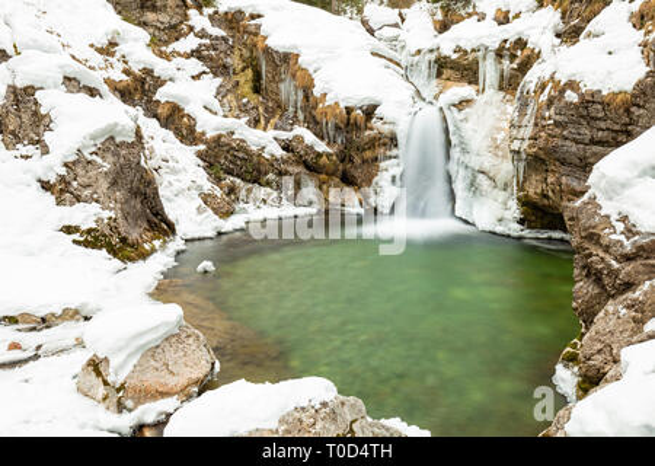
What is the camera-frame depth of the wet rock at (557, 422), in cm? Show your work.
Edge pixels: (574, 404), (545, 437)
Actual size across the view: about 34.3 cm
Size in the image = sqrt((574 - 545)^2 + (437 - 404)^2) = 44 px
Focal length: about 400 px
Depth = focal length * actual size / size in the image = 400 * 34.3 / 44 = 311.8 cm
